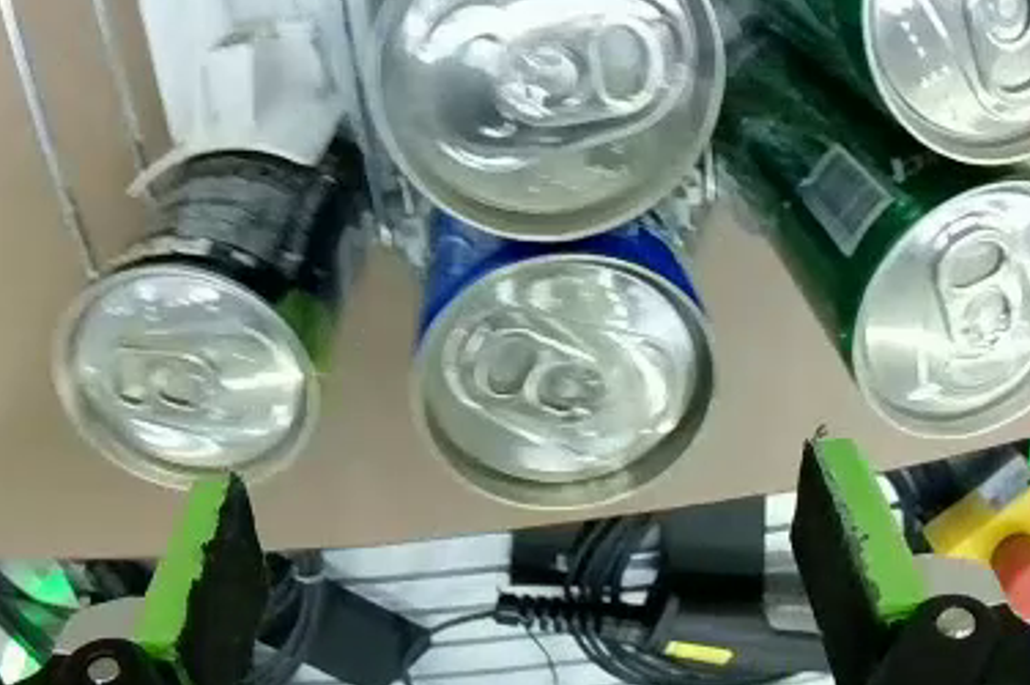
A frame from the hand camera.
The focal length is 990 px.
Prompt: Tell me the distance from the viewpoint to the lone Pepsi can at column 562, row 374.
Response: 16.1 centimeters

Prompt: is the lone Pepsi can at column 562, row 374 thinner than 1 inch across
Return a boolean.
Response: False

